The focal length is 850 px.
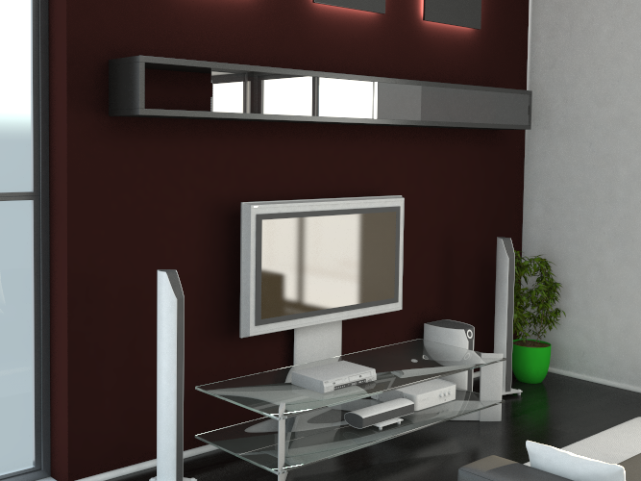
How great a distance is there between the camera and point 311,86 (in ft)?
16.7

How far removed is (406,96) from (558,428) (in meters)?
2.40

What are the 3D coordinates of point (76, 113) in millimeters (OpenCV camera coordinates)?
(-1272, -658, 4340)

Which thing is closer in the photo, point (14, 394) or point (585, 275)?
point (14, 394)

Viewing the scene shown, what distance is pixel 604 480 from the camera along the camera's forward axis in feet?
10.1

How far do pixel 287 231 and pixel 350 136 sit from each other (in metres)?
0.97

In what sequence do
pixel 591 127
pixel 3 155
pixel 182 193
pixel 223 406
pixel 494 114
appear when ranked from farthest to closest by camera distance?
pixel 591 127, pixel 494 114, pixel 223 406, pixel 182 193, pixel 3 155

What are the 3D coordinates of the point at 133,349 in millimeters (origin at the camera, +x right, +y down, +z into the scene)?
(-1046, 609, 4726)

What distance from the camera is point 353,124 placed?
18.9 feet

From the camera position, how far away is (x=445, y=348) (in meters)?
6.10

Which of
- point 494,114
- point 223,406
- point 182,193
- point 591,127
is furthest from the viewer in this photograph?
point 591,127

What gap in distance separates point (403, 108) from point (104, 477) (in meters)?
2.97

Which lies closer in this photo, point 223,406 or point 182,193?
point 182,193

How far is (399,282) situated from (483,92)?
1.55 m

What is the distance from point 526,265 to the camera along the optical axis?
6.72 m

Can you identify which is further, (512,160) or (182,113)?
(512,160)

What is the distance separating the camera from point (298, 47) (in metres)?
5.39

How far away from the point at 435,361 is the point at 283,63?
7.15 feet

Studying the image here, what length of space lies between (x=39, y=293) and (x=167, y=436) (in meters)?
1.02

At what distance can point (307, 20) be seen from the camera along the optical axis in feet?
17.8

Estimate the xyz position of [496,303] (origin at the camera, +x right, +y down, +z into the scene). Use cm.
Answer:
(131, 47, 653)

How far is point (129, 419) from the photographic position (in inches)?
187

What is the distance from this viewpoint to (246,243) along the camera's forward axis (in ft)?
16.5
